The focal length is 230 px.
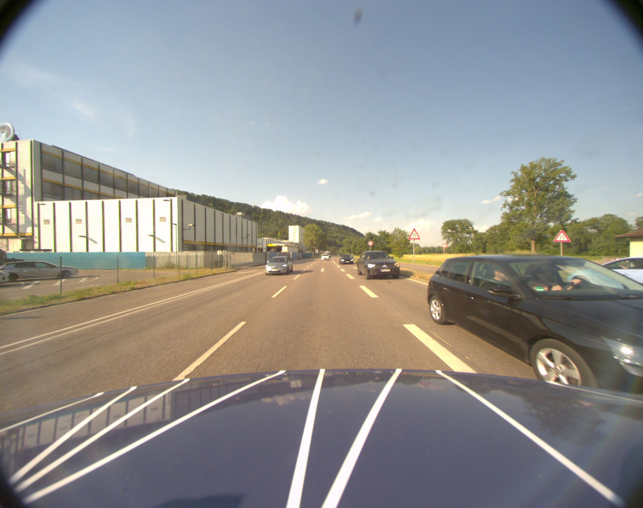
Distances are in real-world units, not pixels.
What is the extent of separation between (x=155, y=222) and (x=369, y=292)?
32062 mm

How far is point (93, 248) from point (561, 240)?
4939 centimetres

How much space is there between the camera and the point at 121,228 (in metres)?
30.5

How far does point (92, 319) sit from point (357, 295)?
826cm

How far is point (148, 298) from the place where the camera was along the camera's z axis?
931 cm

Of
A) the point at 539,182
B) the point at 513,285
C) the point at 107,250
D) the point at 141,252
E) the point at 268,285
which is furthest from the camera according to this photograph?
the point at 539,182

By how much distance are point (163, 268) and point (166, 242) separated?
6337 millimetres

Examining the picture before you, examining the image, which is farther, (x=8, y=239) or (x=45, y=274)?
(x=8, y=239)

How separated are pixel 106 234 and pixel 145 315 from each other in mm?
34500

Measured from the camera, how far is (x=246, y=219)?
49610 mm

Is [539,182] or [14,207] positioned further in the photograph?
[539,182]

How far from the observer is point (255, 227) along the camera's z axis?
53.9 metres

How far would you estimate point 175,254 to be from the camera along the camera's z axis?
25383 mm

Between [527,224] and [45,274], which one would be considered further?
[527,224]

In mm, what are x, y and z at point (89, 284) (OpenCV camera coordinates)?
(-15705, 1907, 15198)

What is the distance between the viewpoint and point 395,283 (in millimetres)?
11940

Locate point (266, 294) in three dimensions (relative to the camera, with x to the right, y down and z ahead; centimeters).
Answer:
(-241, 163, 959)

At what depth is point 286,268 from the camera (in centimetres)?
1754

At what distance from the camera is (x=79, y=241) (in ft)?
102

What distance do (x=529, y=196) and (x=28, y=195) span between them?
118763mm

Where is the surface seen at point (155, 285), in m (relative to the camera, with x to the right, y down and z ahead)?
(-9.36, 1.62, 12.66)

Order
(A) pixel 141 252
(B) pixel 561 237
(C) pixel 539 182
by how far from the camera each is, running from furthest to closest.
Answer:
(C) pixel 539 182
(A) pixel 141 252
(B) pixel 561 237

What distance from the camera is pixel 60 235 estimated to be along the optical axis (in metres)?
31.5
